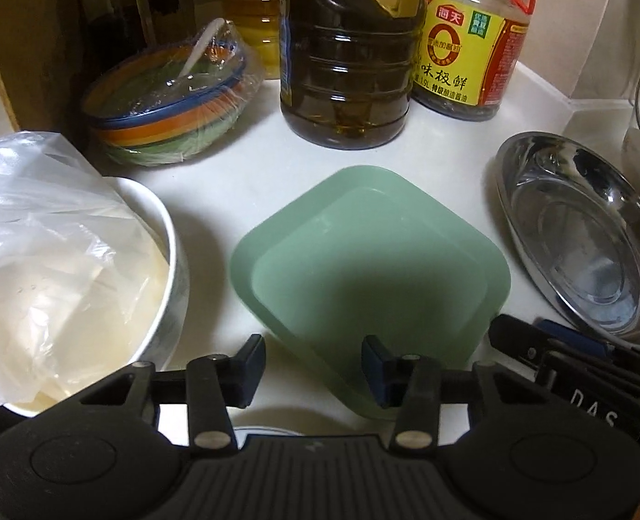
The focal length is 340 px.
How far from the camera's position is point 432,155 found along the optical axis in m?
0.271

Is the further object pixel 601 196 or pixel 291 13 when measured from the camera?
pixel 601 196

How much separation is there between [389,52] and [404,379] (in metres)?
0.208

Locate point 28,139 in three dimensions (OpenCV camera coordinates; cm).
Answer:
(-12.0, -5.0, 9.7)

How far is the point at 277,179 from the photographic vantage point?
0.245 metres

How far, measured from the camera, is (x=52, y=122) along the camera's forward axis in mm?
157

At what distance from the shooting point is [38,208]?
0.094 metres

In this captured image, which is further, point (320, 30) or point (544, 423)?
point (320, 30)

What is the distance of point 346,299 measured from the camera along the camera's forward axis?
0.193 metres

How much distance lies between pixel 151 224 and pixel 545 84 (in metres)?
0.390

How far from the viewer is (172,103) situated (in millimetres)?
192

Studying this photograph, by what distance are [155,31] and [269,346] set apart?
13.97 inches

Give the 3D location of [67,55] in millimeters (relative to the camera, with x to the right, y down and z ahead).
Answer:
(-209, -170, 188)

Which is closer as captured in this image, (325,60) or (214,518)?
(214,518)

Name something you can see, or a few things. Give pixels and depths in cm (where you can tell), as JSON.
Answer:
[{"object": "white worktop", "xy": [211, 215], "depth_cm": 22.4}, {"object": "clear plastic bag", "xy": [32, 224]}]

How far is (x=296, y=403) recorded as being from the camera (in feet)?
0.528

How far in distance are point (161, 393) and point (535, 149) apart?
0.313 meters

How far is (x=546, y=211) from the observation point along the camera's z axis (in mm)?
234
